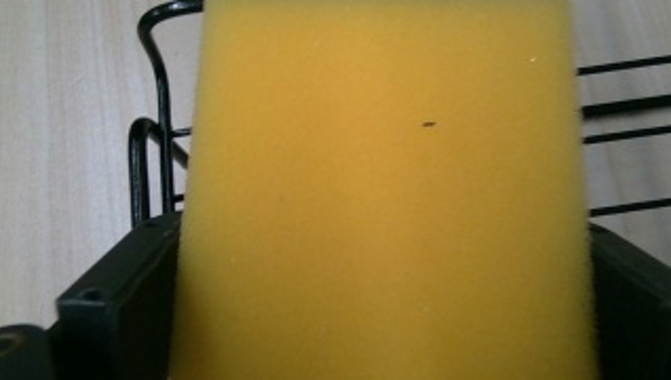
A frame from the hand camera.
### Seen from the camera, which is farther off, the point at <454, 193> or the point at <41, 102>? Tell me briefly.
The point at <41, 102>, by depth.

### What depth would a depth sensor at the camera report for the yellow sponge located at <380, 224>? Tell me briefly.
I'd say 0.070 m.

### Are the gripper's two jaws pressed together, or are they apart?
The two jaws are apart, one on each side of the photo.

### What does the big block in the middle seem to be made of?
Soft foam or sponge

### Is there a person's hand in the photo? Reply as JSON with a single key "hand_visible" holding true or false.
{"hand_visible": false}

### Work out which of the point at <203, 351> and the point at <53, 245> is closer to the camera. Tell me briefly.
Should be the point at <203, 351>.

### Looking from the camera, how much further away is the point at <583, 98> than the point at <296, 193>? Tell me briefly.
0.085 m farther.

